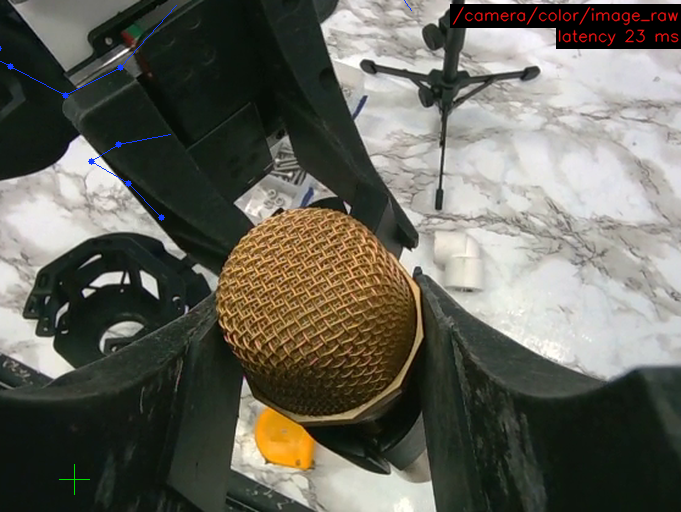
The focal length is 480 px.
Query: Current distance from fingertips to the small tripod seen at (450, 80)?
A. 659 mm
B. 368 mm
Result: B
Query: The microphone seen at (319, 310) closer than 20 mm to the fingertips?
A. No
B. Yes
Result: A
